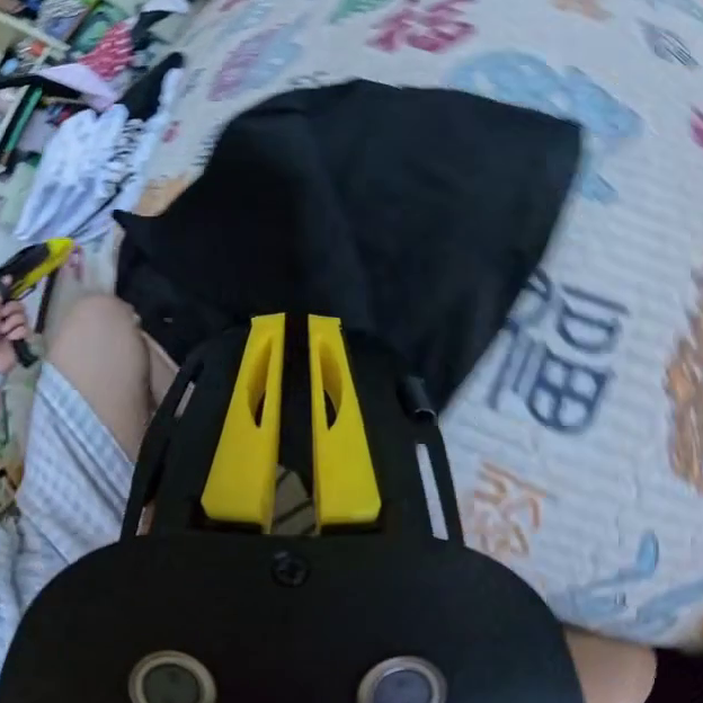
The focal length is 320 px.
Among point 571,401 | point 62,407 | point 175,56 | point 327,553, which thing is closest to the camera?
point 327,553

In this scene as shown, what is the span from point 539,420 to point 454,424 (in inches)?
2.07

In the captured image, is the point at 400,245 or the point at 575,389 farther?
the point at 400,245

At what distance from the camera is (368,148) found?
0.22m

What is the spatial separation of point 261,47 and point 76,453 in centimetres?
61.8

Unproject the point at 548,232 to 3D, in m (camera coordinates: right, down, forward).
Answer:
(0.127, -0.070, 0.172)

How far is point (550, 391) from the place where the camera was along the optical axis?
6.81 inches

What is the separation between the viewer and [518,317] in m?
0.18

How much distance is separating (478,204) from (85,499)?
47.5cm

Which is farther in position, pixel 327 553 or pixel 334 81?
pixel 334 81

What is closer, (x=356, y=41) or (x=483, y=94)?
(x=483, y=94)

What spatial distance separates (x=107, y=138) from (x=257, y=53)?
0.952 ft

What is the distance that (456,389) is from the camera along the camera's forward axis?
0.20 m

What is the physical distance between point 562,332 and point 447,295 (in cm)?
7.7

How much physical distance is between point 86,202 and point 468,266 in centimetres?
58.2

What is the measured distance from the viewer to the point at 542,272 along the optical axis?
0.18 meters

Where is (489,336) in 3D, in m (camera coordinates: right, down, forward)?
(0.085, -0.008, 0.187)

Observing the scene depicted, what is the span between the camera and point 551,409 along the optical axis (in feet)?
0.56

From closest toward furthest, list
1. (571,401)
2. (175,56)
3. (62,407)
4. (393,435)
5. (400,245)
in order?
(393,435), (571,401), (400,245), (62,407), (175,56)

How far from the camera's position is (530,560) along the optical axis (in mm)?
165

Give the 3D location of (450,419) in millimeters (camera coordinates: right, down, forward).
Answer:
(63, 43, 196)

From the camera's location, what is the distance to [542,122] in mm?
171

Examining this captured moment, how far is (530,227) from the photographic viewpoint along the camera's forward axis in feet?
0.58
